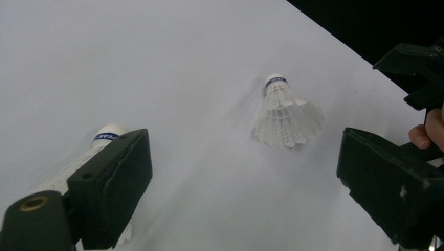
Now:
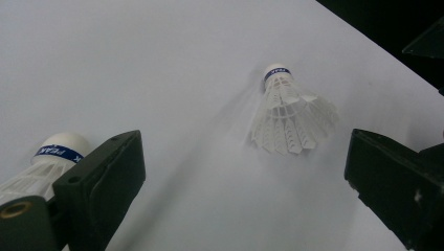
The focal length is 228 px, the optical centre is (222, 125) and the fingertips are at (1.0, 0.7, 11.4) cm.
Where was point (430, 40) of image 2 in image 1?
[391, 60]
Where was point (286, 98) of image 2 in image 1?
[283, 102]
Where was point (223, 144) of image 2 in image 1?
[231, 139]
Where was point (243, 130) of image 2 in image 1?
[247, 127]
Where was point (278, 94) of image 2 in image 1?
[276, 99]
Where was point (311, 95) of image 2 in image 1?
[303, 100]
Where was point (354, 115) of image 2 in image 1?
[340, 117]
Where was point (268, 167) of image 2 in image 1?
[267, 158]
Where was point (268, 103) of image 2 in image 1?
[269, 105]
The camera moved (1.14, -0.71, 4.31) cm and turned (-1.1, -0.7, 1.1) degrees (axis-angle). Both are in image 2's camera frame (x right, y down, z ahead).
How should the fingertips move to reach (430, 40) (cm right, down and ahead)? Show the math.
Match in image 1: (391, 60)
Lens distortion: small
Corrected for the turn = (391, 60) rotated by (1.1, 0.7, -1.1) degrees = (395, 51)
Shift in x = 395 - 430 = -35 px
Pixels from centre = 395 - 222 = 173 px
Depth = (focal length * move right - pixels from centre * move ahead) / shift = (228 * 1.14 - 173 * 4.31) / (-35) = (259.92 - 745.63) / (-35) = -485.71 / (-35) = 13.9 cm
Right of the camera ~ 12.8 cm
Down from the camera ~ -5.3 cm
Offset = (right, down, depth) - fingertips = (12.8, -5.3, 13.9) - (1.0, 0.7, 11.4) = (11.8, -6.0, 2.5) cm
Would the fingertips close on that exact spot? no
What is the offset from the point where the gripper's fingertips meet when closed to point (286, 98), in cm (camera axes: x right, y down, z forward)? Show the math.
Match in image 1: (283, 102)
Lens distortion: small
Corrected for the turn = (283, 102) rotated by (1.1, 0.7, -1.1) degrees = (286, 96)
Shift in y = 96 - 98 = -2 px, too small to triangulate
Depth by eye ~ 16.5 cm
Right of the camera = (x - centre x) * depth / focal length = (286 - 222) * 16.5 / 228 = 4.6 cm
Down from the camera = (y - centre y) * depth / focal length = (98 - 125) * 16.5 / 228 = -2.0 cm
Offset = (right, down, depth) - fingertips = (4.6, -2.0, 16.5) - (1.0, 0.7, 11.4) = (3.6, -2.7, 5.1) cm
Would the fingertips close on that exact spot? no
